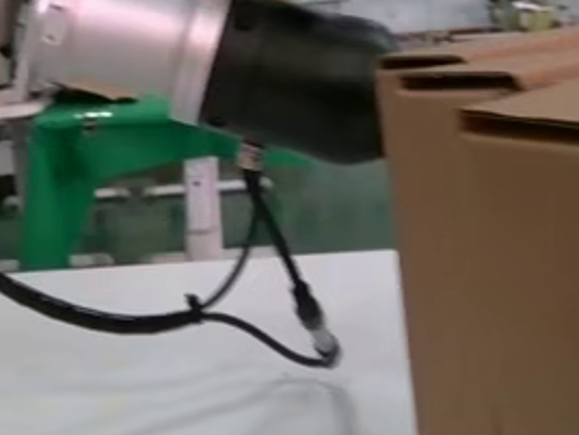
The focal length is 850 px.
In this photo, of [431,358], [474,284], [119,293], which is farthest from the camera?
[119,293]

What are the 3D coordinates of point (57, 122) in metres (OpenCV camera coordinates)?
(-0.424, -0.174, 1.506)

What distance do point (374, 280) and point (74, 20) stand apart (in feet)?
1.349

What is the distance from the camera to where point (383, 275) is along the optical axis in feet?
2.441

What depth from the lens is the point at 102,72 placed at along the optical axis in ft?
1.352

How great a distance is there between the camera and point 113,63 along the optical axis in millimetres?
408

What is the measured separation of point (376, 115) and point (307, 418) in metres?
0.217

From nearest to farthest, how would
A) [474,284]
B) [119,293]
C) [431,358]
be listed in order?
[474,284]
[431,358]
[119,293]

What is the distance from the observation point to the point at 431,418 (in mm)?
288

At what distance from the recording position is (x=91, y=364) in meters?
0.613

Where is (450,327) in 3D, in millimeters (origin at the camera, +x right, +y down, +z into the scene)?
(47, 32, 261)

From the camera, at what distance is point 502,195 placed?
8.45 inches

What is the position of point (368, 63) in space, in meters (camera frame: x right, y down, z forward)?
(0.036, -0.072, 0.405)

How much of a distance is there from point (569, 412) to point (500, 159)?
6.0 cm

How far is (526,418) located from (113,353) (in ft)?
1.478

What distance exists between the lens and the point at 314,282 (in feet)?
2.433

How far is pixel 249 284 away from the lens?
0.733 meters

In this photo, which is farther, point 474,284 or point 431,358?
point 431,358

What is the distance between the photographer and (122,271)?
0.785m

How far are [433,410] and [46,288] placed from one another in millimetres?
536

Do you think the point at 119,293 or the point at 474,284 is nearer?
the point at 474,284

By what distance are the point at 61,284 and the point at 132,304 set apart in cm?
9.1
